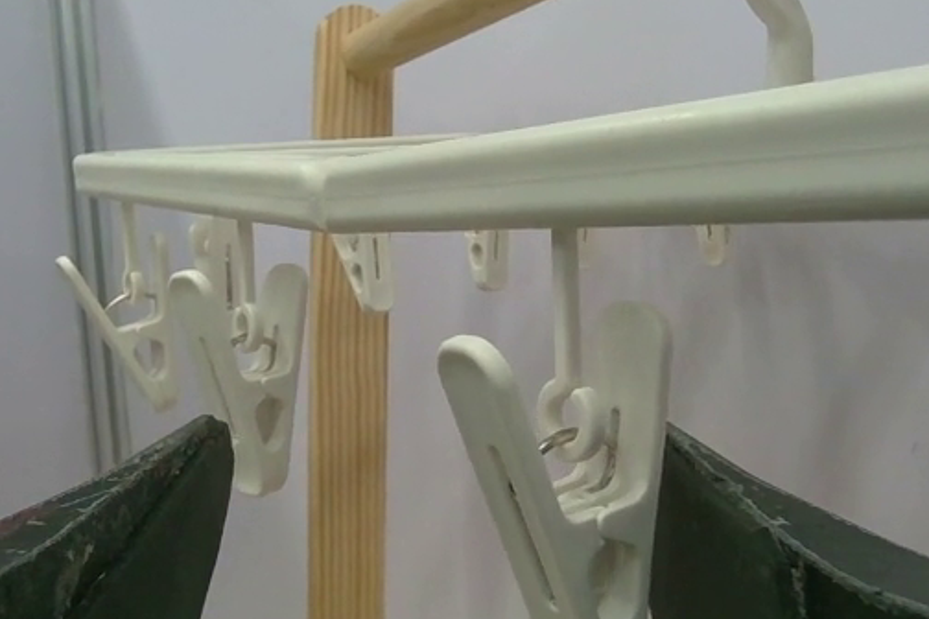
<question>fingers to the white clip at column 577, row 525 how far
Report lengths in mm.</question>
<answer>44 millimeters</answer>
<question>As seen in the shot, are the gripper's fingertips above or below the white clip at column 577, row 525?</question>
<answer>above</answer>
